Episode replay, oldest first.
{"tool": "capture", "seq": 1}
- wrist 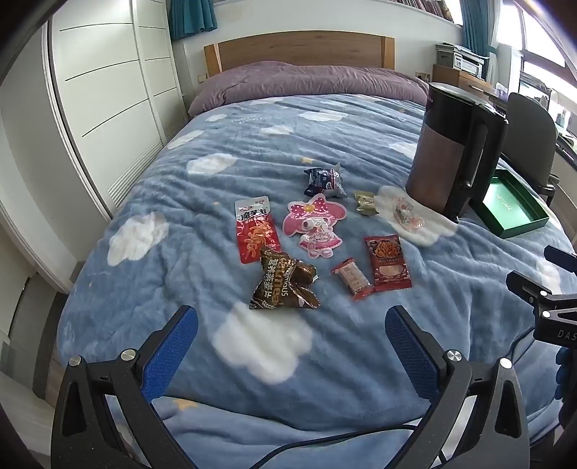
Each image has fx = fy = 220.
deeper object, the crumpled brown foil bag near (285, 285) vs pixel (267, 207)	pixel (267, 207)
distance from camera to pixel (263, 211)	38.1 cm
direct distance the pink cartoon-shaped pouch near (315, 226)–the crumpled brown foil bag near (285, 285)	11.9 cm
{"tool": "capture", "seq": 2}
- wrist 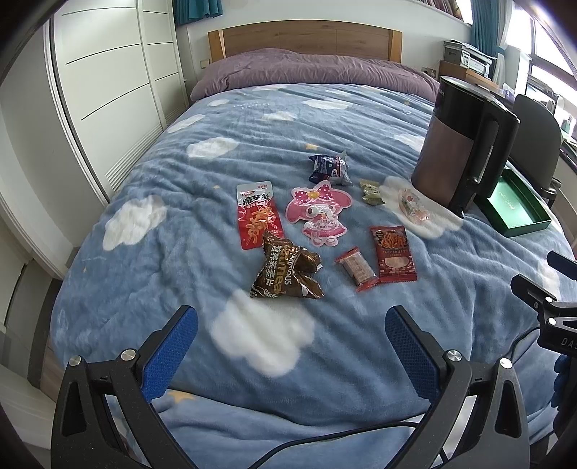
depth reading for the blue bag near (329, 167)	36.2 cm
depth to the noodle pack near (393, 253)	27.9 cm
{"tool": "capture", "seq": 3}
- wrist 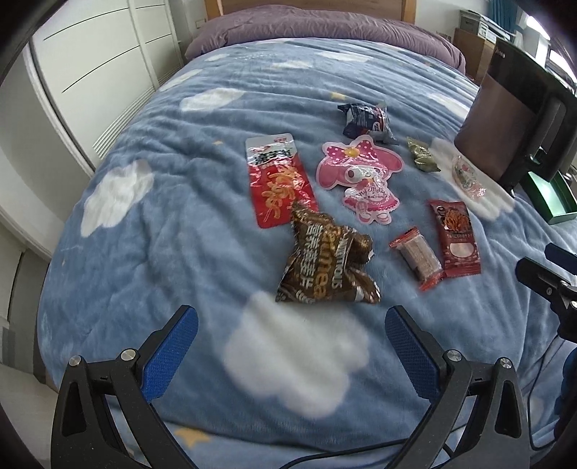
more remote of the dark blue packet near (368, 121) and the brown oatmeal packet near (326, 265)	the dark blue packet
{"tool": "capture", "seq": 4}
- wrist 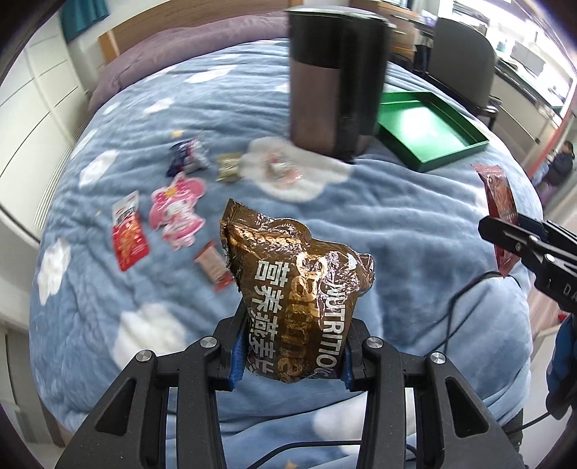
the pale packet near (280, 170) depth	30.0 cm
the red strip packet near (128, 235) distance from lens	27.3 cm
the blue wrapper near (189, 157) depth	30.0 cm
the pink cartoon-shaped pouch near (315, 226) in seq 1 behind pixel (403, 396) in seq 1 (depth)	15.9 cm
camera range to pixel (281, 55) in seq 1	127.0 cm
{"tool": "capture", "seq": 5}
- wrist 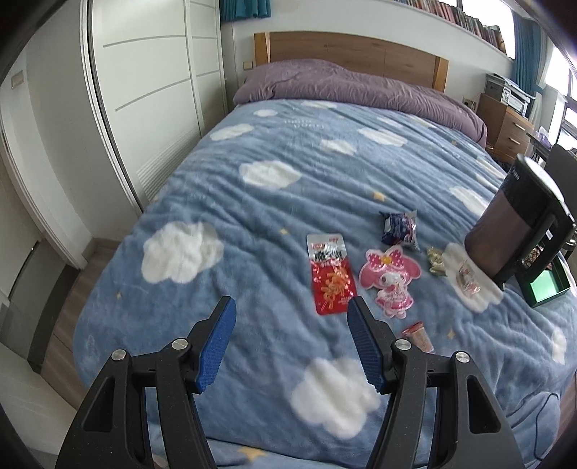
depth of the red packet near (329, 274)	32.6 cm
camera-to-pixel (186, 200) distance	46.9 cm
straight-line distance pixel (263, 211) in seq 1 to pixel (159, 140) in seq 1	126.3 cm
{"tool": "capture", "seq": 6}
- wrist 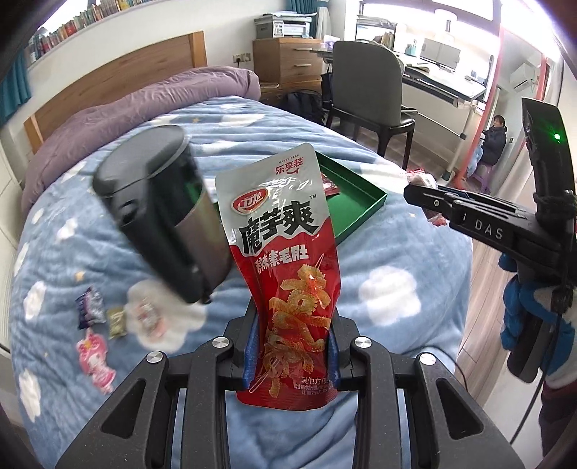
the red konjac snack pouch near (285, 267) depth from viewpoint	9.9 cm
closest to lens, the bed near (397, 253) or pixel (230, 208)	pixel (230, 208)
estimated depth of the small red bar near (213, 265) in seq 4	24.8 cm
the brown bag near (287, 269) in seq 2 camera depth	25.5 cm
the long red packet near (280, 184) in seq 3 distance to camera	23.0 cm
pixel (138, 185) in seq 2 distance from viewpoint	45.6 cm
